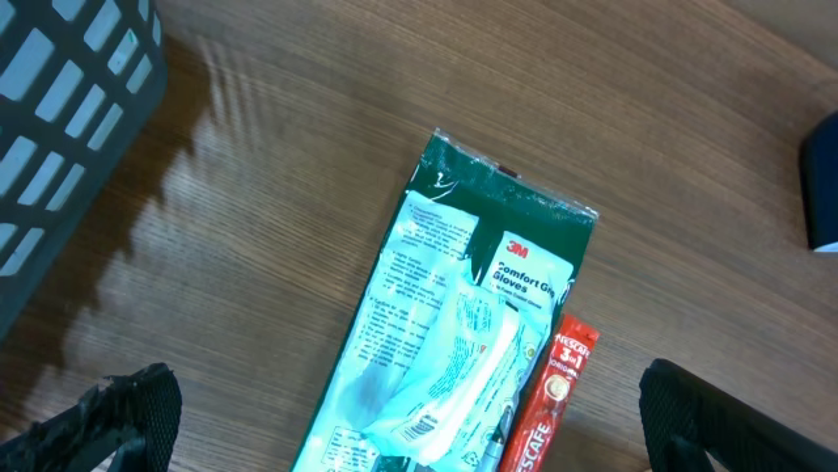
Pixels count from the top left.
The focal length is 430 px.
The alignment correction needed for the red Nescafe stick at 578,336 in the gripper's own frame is 0.114 m to the right and 0.126 m down.
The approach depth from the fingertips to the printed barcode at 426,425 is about 0.098 m.
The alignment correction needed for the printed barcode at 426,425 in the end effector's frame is 0.004 m to the right and 0.130 m down.
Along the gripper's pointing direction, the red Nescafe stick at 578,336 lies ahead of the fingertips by 0.172 m.
